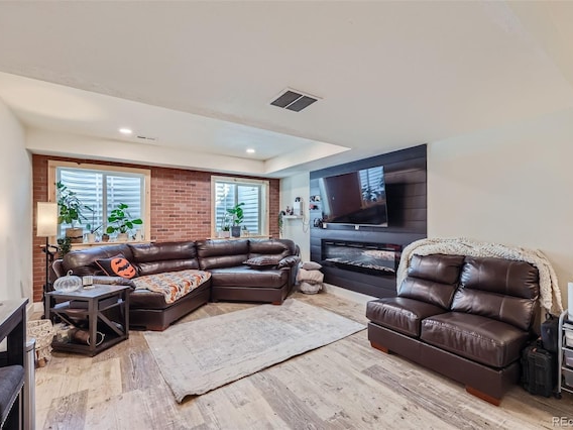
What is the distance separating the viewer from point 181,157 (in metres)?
4.88

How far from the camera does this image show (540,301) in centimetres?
235

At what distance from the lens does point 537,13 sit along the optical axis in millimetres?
1476

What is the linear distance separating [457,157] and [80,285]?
432cm

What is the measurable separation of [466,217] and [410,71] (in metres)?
2.07

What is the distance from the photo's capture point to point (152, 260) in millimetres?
4422

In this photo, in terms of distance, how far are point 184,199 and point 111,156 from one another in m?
1.35

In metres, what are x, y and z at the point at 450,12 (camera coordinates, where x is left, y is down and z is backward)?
(-0.75, -0.92, -1.27)

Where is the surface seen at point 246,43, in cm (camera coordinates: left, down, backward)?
(21, -92, -153)

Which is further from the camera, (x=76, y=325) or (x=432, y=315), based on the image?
(x=76, y=325)

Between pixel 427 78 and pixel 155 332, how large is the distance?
357cm

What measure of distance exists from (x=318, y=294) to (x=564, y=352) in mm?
3266

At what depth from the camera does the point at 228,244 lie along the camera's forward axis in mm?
5166

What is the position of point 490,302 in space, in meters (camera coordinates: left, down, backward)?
(-1.76, 0.75, -2.39)

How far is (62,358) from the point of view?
2646mm

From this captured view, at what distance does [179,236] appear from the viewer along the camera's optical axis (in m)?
5.24

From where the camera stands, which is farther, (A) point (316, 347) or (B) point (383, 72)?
(A) point (316, 347)

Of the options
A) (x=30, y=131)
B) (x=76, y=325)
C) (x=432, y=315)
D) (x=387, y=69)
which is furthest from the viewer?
(x=30, y=131)

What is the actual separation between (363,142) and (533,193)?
1.76 metres

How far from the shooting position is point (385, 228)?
4003 mm

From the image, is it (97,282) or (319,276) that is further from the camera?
(319,276)

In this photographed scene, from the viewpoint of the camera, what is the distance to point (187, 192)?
5.31 m

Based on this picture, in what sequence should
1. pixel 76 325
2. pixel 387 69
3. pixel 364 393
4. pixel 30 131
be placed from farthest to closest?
pixel 30 131
pixel 76 325
pixel 364 393
pixel 387 69
